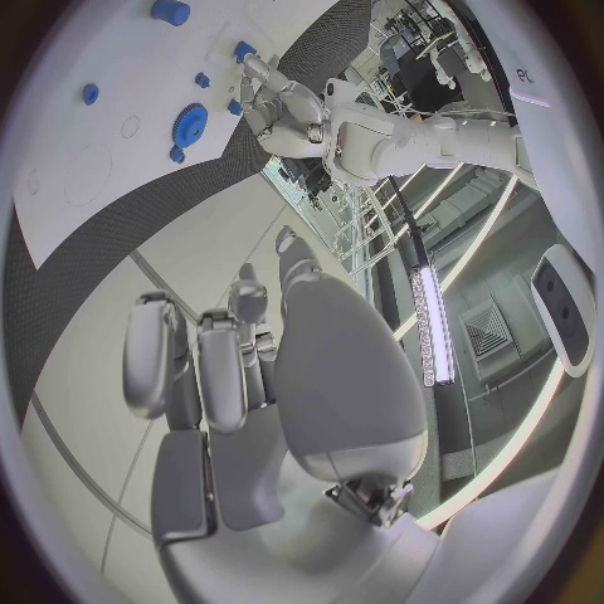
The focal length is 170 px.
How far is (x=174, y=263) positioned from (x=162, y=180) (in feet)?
2.11

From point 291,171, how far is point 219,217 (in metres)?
1.03

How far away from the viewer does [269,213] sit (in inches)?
51.27

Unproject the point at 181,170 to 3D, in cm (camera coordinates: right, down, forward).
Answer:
(-22.7, -20.8, 25.5)

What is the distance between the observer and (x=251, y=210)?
1168 millimetres

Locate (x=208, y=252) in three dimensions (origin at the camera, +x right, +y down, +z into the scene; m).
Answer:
(-0.517, -0.231, 0.909)

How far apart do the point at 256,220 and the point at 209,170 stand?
0.89 m

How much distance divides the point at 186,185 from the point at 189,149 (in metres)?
0.10

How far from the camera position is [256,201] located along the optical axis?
120.5 cm

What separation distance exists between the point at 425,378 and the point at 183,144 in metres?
0.78

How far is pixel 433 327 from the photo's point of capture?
492 mm

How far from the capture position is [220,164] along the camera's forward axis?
37.3 centimetres

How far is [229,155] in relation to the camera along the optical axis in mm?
373

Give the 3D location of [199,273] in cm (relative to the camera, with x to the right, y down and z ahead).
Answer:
(-53.8, -12.3, 85.5)

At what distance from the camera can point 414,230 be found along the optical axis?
610 millimetres

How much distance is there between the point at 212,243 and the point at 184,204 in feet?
2.03

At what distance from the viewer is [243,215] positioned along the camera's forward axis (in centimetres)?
112.1

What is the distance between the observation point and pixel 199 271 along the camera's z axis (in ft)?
2.80
